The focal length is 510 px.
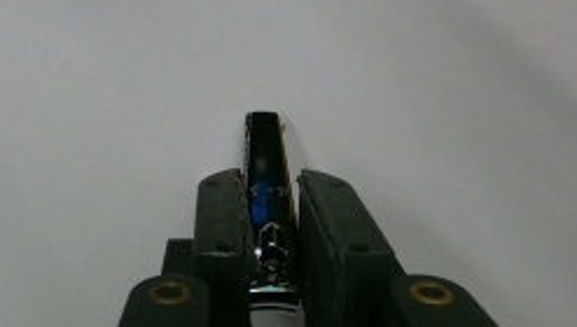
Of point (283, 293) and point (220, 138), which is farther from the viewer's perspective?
point (220, 138)

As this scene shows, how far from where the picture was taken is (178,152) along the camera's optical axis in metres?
0.13

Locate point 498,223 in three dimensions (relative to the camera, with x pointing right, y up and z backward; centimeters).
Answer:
(5.0, -1.4, -12.8)

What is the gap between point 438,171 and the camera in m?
0.13

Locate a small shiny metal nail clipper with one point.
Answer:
(267, 209)

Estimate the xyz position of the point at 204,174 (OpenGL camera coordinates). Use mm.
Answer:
(-22, -3, -132)

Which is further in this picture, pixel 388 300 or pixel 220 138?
pixel 220 138

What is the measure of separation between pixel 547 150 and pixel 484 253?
33 millimetres

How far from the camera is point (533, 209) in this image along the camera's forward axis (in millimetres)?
130

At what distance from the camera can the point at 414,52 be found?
0.15m

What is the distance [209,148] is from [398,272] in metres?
0.07

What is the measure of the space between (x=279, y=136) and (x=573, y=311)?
3.00 inches

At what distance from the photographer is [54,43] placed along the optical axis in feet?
0.49

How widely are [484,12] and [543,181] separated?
5.4 cm

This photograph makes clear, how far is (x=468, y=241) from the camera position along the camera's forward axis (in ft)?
0.41

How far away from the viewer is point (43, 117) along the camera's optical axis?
13.9cm

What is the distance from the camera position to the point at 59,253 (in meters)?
0.12

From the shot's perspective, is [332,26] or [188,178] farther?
[332,26]
